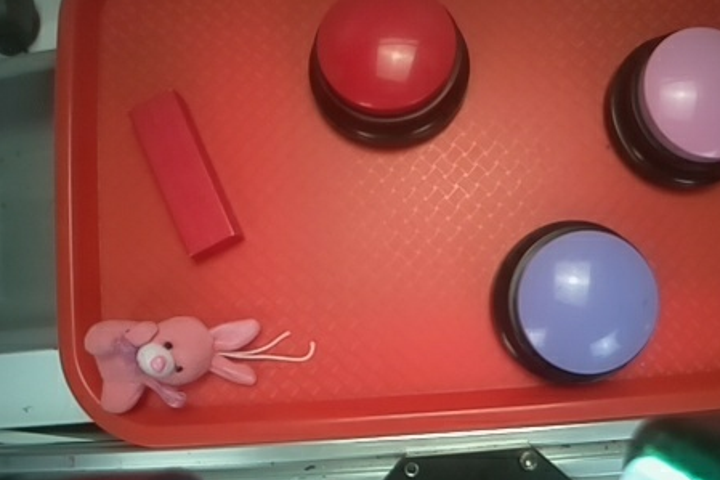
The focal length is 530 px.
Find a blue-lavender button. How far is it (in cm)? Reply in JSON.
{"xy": [581, 302], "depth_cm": 25.5}
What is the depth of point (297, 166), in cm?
29.0
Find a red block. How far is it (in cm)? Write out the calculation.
Location: (183, 175)
Endpoints: (157, 185), (208, 163)
Apparent span = sqrt((208 - 157)^2 + (185 - 163)^2) = 56 px
Actual span ≈ 3.0 cm
Distance from the camera = focal length * actual span / apparent span = 530 * 3.0 / 56 = 28.4 cm
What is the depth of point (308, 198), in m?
0.289
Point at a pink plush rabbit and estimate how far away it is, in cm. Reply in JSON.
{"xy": [161, 357], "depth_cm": 25.5}
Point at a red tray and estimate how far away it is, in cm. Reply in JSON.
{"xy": [425, 402], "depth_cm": 28.2}
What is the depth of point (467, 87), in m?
0.295
